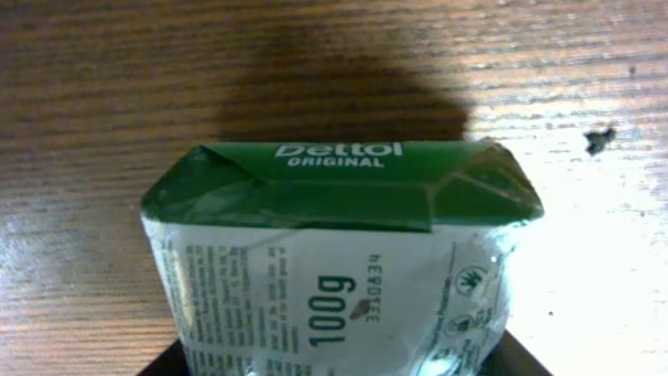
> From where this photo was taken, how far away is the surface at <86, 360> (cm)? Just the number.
10.6
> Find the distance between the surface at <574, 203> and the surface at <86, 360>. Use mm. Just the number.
122
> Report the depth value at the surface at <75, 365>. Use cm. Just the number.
10.7
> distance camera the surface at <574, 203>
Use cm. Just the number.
8.5
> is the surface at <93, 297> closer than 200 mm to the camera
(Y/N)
Y
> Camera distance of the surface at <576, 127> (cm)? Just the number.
7.7
